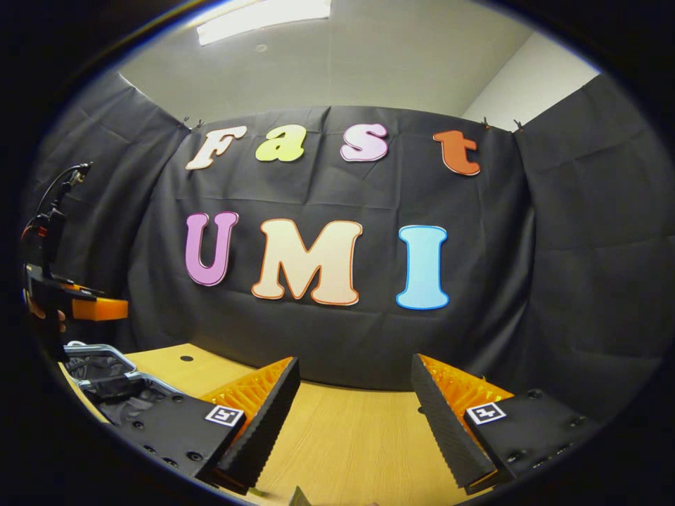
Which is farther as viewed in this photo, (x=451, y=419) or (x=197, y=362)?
(x=197, y=362)

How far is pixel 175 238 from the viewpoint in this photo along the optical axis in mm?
800

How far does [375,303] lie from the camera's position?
698 mm

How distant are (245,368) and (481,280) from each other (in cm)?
93.0

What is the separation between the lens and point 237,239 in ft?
2.55

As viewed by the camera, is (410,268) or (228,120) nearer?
(410,268)

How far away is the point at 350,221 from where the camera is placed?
765 millimetres

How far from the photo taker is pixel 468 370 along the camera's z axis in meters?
0.65

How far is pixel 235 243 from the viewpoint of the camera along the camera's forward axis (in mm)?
774

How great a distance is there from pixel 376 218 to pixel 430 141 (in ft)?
1.60

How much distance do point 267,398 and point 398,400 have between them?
70.0 cm

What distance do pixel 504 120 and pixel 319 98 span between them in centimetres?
183.0

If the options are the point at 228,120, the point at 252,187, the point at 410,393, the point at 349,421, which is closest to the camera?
the point at 349,421

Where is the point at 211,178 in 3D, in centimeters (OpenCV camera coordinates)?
(-57.6, -38.1, 86.2)

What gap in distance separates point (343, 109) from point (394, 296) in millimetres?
987

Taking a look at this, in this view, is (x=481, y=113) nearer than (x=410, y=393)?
No

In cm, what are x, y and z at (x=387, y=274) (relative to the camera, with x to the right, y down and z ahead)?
(16.0, 7.9, 71.5)

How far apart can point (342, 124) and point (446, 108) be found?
5.894 ft

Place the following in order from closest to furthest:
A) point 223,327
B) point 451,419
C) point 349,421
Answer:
point 451,419
point 349,421
point 223,327

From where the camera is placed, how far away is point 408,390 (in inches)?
24.55

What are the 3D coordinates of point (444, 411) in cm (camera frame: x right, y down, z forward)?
(4.7, 8.2, 7.0)

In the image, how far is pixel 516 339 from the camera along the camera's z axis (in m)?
0.63

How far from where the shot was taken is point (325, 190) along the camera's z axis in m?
0.80
